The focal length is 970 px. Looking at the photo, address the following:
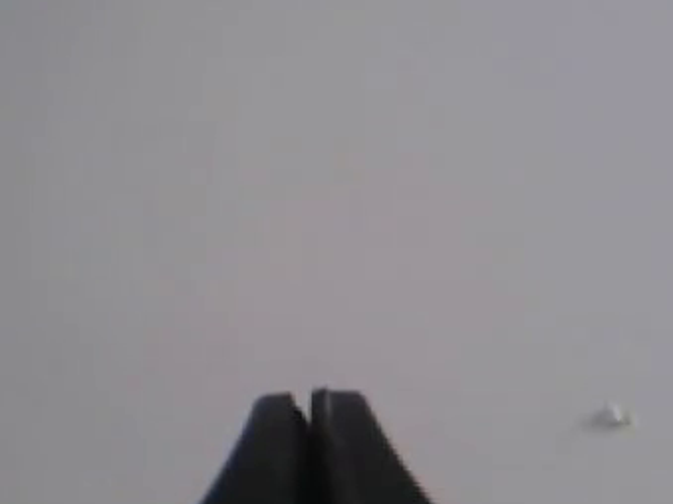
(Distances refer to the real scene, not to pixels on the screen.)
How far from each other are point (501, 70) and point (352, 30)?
100 millimetres

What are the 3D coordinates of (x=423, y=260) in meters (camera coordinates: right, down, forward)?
(0.059, 0.006, 0.667)

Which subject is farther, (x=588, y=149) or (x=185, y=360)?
(x=185, y=360)

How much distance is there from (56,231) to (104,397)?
0.417 feet

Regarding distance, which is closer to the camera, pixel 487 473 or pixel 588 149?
pixel 588 149

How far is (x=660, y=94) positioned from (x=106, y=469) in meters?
0.467

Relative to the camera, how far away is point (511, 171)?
647 mm

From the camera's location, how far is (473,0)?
622 mm

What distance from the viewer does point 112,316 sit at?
69.6 cm

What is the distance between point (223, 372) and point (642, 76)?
34.6 centimetres

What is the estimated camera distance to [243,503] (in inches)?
3.55

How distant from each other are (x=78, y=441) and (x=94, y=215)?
0.562ft

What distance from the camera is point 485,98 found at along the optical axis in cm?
63.6

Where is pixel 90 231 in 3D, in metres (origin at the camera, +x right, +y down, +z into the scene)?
(-0.174, -0.015, 0.683)

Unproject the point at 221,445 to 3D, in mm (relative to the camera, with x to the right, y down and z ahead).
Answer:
(-84, 140, 713)

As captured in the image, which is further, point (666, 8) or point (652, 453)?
point (652, 453)

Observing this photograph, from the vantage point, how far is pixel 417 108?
25.25 inches

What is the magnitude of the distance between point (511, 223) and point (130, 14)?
290mm

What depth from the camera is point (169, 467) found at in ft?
2.364

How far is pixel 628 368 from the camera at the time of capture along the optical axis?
2.209 ft

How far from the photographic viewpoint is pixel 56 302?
697 mm
